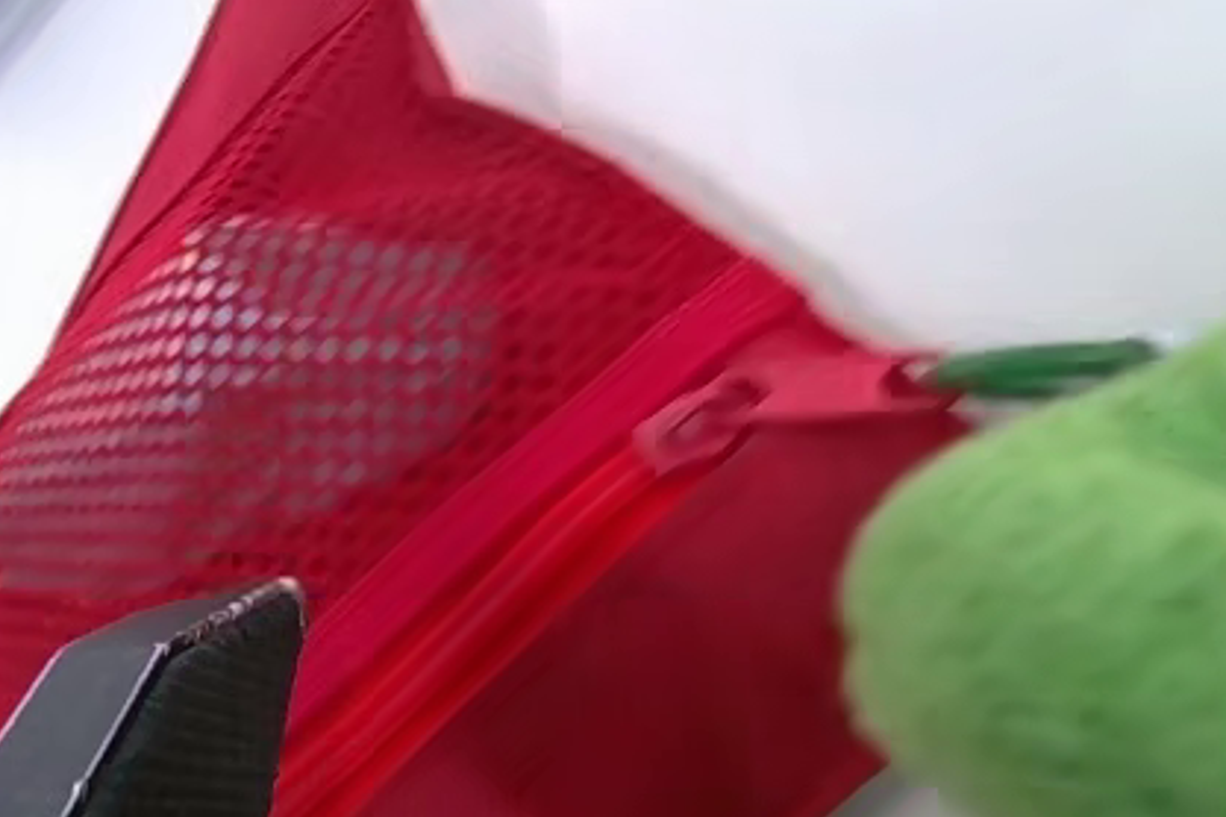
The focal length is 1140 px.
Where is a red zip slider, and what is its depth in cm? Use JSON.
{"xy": [851, 383], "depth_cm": 10.2}
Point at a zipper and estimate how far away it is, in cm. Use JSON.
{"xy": [465, 633], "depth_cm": 11.6}
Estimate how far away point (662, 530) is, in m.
0.108
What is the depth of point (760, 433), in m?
0.105
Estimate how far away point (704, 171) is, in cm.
13.6
